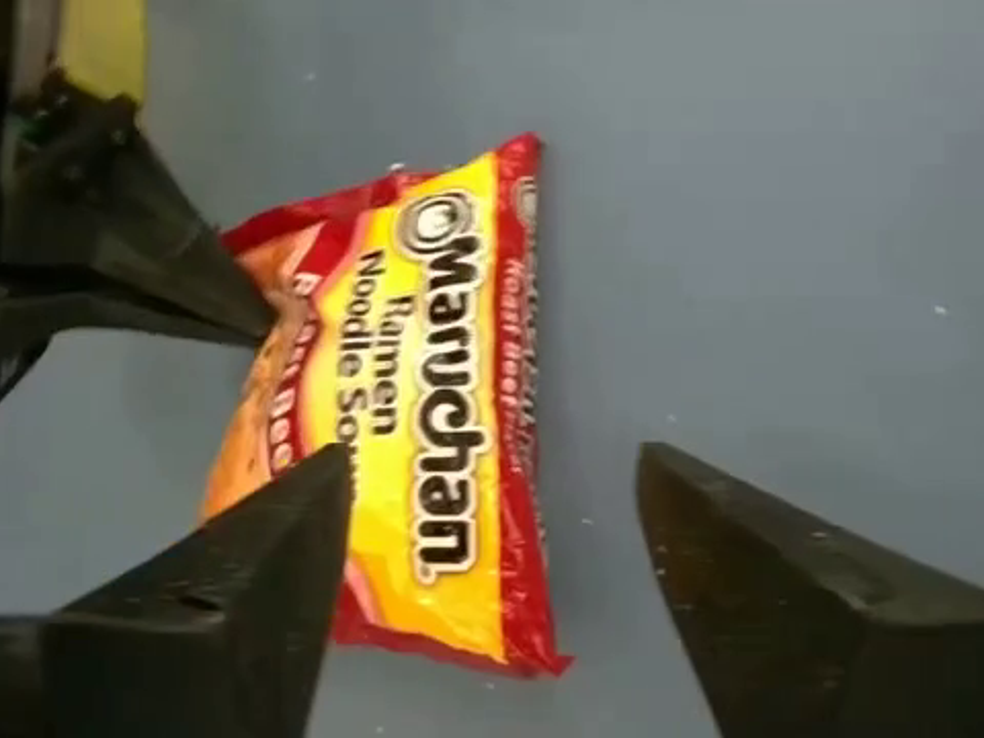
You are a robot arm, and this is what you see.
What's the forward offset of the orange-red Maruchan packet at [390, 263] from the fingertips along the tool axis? 85 mm
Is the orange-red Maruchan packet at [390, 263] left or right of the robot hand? left
